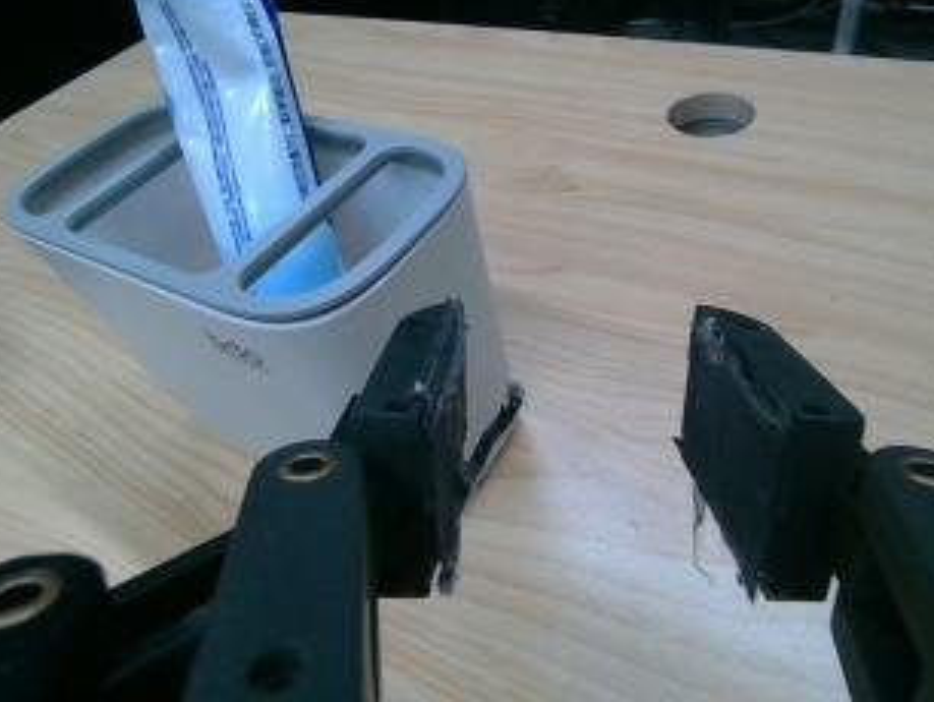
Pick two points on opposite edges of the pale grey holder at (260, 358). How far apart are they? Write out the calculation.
Physical size ≈ 12.9 cm
Edges: (68, 282), (486, 282)
Size in the image = 486 − 68 = 418 px
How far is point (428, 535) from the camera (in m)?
0.078
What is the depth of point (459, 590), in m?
0.218
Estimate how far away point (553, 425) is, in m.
0.256
